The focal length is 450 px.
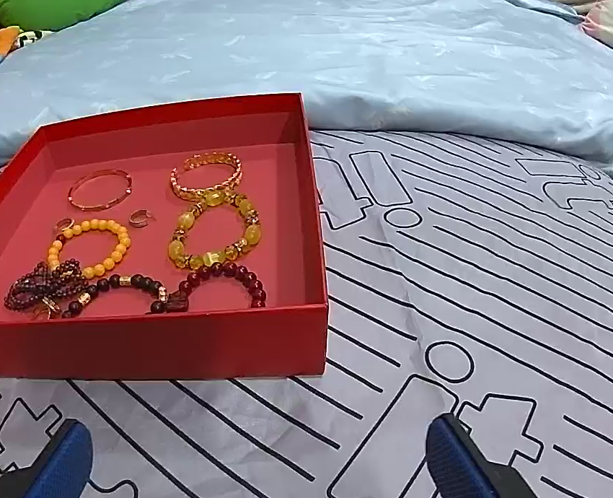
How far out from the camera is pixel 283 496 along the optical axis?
16.6 cm

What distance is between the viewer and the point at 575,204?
0.329m

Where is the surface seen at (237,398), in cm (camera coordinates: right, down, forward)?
(-3.2, 7.0, 20.2)

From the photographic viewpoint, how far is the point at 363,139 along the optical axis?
1.284 feet

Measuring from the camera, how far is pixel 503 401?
0.198 metres

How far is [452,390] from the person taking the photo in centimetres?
20.4

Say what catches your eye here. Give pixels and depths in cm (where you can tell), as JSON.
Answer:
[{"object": "light blue quilt", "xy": [367, 64], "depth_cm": 45.7}, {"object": "yellow bead bracelet", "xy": [213, 237]}, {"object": "orange bead bracelet", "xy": [89, 250]}, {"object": "red tray", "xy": [129, 349], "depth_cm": 18.9}, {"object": "thin gold bangle", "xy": [102, 188]}]

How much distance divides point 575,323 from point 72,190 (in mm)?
389

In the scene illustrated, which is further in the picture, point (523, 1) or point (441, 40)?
point (523, 1)

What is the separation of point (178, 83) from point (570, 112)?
0.413 meters

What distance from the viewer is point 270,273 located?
26.6 cm

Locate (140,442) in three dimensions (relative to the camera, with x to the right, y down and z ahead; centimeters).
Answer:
(-7.6, 8.9, 18.3)

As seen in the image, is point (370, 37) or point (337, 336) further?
point (370, 37)

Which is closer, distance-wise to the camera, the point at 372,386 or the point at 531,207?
the point at 372,386

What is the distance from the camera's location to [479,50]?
1.789ft

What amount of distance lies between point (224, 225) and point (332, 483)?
0.613 ft

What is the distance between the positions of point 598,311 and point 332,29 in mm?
498

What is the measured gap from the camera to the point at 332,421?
0.193m
